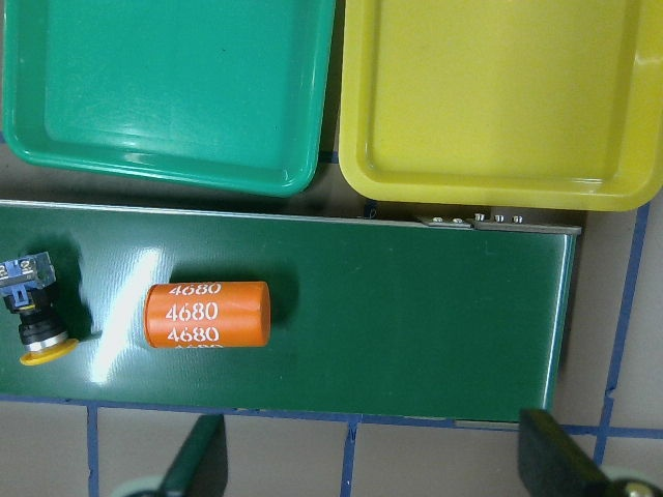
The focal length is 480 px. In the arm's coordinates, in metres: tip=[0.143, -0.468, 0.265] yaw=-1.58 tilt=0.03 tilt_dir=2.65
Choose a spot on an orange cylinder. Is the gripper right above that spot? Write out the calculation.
Orange cylinder: pixel (214, 313)
Going straight down, the gripper lands at: (353, 295)
Gap right in the image ~ -0.097 m
Gap up in the image ~ -0.005 m
Image right, in the arm's axes = (cos(yaw), sin(yaw)) = (cos(-1.58), sin(-1.58)) = (-0.009, -1.000)
Image up, in the arm's axes = (-sin(yaw), cos(yaw)) = (1.000, -0.009)
Move = gap right * image right + gap up * image up = -0.097 * (-0.009, -1.000) + (-0.005) * (1.000, -0.009) = (-0.004, 0.097) m
Goal = tip + move = (0.143, -0.468) + (-0.004, 0.097) = (0.139, -0.371) m
Distance to move = sqrt((-0.004)**2 + 0.097**2) = 0.097 m
Lined up (within 0.02 m)? 0.097 >= 0.02, so no
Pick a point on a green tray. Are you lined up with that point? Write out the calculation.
Green tray: pixel (194, 92)
Going straight down, the gripper lands at: (353, 295)
Gap right in the image ~ -0.129 m
Gap up in the image ~ 0.161 m
Image right, in the arm's axes = (cos(yaw), sin(yaw)) = (cos(-1.58), sin(-1.58)) = (-0.009, -1.000)
Image up, in the arm's axes = (-sin(yaw), cos(yaw)) = (1.000, -0.009)
Move = gap right * image right + gap up * image up = -0.129 * (-0.009, -1.000) + 0.161 * (1.000, -0.009) = (0.162, 0.128) m
Goal = tip + move = (0.143, -0.468) + (0.162, 0.128) = (0.305, -0.340) m
Distance to move = sqrt(0.162**2 + 0.128**2) = 0.206 m
Lined up (within 0.02 m)? 0.206 >= 0.02, so no
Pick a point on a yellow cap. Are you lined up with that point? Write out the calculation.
Yellow cap: pixel (54, 352)
Going straight down, the gripper lands at: (353, 295)
Gap right in the image ~ -0.222 m
Gap up in the image ~ -0.037 m
Image right, in the arm's axes = (cos(yaw), sin(yaw)) = (cos(-1.58), sin(-1.58)) = (-0.009, -1.000)
Image up, in the arm's axes = (-sin(yaw), cos(yaw)) = (1.000, -0.009)
Move = gap right * image right + gap up * image up = -0.222 * (-0.009, -1.000) + (-0.037) * (1.000, -0.009) = (-0.035, 0.222) m
Goal = tip + move = (0.143, -0.468) + (-0.035, 0.222) = (0.108, -0.246) m
Distance to move = sqrt((-0.035)**2 + 0.222**2) = 0.225 m
Lined up (within 0.02 m)? 0.225 >= 0.02, so no
